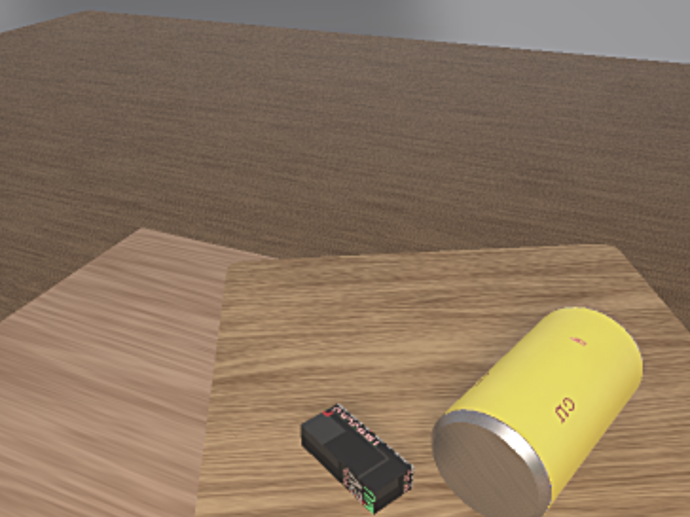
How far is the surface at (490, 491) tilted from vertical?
Around 0°.
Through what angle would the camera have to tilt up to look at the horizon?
Around 30°.
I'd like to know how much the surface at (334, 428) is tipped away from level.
Around 0°.
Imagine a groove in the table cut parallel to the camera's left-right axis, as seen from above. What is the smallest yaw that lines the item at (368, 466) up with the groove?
Around 51°.
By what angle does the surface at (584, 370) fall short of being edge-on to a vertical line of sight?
Around 62°.
